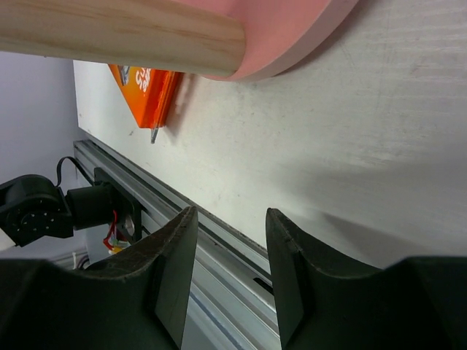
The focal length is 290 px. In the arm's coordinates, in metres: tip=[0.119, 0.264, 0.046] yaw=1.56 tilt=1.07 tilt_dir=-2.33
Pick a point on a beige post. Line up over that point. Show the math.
Beige post: at (163, 34)
Where the gripper would land: (283, 195)
Offset right in the picture ≈ -0.003 m
Offset up in the picture ≈ 0.081 m
Picture right, in the arm's axes = (cos(yaw), sin(yaw)) = (cos(1.56), sin(1.56)) = (0.011, 1.000)
Picture up, in the arm's axes = (-sin(yaw), cos(yaw)) = (-1.000, 0.011)
Move = offset right × picture right + offset up × picture up = -0.003 × (0.011, 1.000) + 0.081 × (-1.000, 0.011) = (-0.081, -0.002) m
New position = tip + move = (0.119, 0.264) + (-0.081, -0.002) = (0.038, 0.262) m
Distance to move = √((-0.081)² + (-0.002)²) = 0.081 m
Lined up to begin with (within 0.02 m)? 0.081 ≥ 0.02, so no
